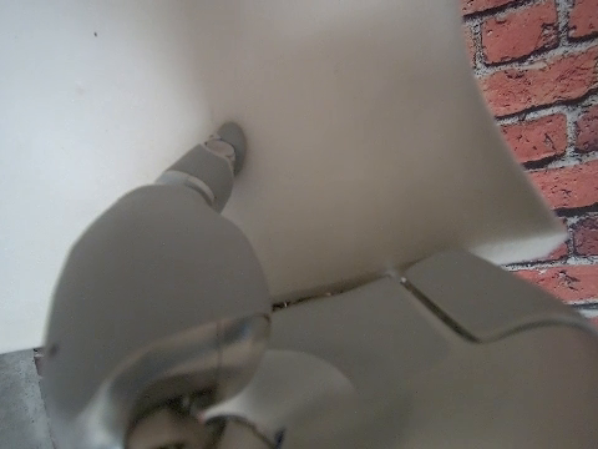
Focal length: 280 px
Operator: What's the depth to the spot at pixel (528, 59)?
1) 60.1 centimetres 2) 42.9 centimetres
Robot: 2) 42.9 centimetres
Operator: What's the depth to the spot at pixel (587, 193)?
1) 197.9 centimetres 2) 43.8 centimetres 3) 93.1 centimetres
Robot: 2) 43.8 centimetres
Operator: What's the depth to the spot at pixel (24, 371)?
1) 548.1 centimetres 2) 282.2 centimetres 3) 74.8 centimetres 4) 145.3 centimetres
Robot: 3) 74.8 centimetres
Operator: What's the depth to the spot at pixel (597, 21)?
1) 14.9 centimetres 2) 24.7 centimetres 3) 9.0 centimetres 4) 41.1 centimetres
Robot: 4) 41.1 centimetres
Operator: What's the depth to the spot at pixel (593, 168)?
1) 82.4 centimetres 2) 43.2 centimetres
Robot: 2) 43.2 centimetres
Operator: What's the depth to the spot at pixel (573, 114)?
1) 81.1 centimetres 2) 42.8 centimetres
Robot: 2) 42.8 centimetres
